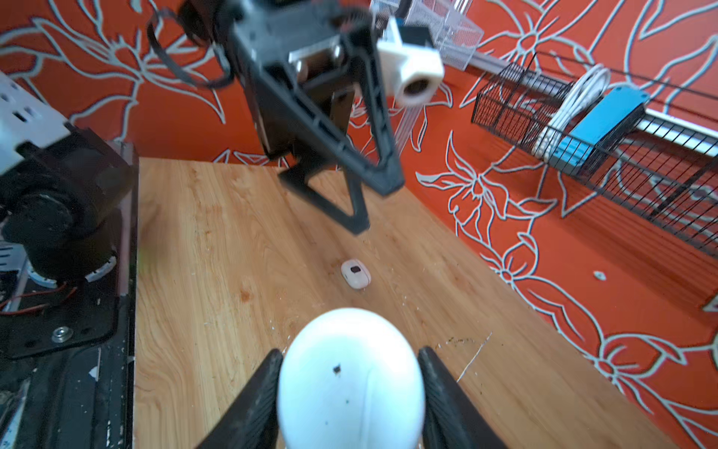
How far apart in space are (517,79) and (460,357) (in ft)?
1.94

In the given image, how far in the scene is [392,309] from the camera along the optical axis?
0.42 meters

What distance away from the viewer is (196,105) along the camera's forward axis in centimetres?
53.4

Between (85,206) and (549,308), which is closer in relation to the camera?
(85,206)

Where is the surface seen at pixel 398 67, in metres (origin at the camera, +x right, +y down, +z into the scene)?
(0.035, -0.103, 0.185)

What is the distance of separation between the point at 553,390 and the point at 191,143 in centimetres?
83.4

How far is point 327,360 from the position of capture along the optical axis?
0.260ft

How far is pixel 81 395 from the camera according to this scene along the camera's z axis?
22.1 cm

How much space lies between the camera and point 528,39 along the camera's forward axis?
591mm

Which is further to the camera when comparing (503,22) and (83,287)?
(503,22)

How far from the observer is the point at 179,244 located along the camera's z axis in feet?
1.23

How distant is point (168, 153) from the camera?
1.832 feet

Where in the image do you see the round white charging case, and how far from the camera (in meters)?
(349,376), 0.077 meters

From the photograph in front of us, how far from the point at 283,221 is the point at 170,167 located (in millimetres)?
247

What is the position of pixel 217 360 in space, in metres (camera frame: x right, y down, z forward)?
(-0.146, 0.148, 0.277)

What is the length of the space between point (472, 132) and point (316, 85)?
710 mm

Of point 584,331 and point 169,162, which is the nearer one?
point 169,162

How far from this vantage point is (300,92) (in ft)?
0.37
